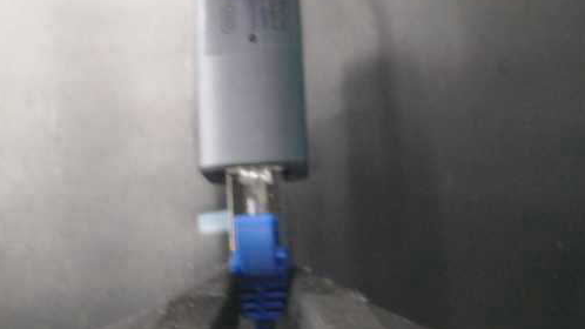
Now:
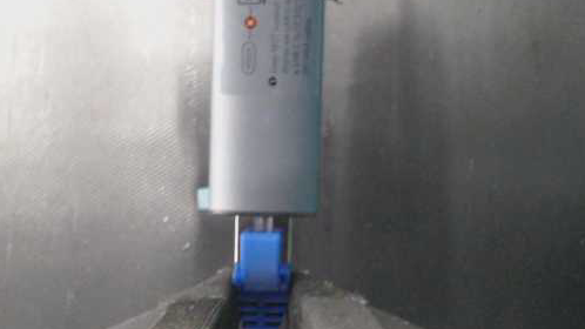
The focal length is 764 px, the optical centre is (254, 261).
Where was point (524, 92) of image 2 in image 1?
[496, 112]
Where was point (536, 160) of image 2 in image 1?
[511, 172]
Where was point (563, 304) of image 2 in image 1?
[547, 303]
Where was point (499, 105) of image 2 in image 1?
[474, 125]
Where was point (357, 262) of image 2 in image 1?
[351, 273]
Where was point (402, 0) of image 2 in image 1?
[378, 38]
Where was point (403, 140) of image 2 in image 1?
[387, 161]
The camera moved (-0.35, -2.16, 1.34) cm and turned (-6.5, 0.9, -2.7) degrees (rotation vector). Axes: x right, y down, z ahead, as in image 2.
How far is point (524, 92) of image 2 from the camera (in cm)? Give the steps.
In image 1: (496, 112)
Lens distortion: small
Corrected for the turn = (496, 112) rotated by (6.5, -0.9, 2.7) degrees = (498, 32)
Shift in y = 32 - 92 = -60 px
Pixels from centre = 32 - 261 = -229 px
Depth = (focal length * move down - pixels from centre * move ahead) / shift = (764 * (-2.16) - (-229) * 1.34) / (-60) = (-1650.24 - (-306.86)) / (-60) = -1343.38 / (-60) = 22.4 cm
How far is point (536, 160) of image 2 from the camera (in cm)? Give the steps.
In image 1: (511, 172)
Lens distortion: small
Corrected for the turn = (511, 172) rotated by (6.5, -0.9, 2.7) degrees = (508, 96)
Shift in y = 96 - 160 = -64 px
Pixels from centre = 96 - 261 = -165 px
Depth = (focal length * move down - pixels from centre * move ahead) / shift = (764 * (-2.16) - (-165) * 1.34) / (-64) = (-1650.24 - (-221.1)) / (-64) = -1429.14 / (-64) = 22.3 cm
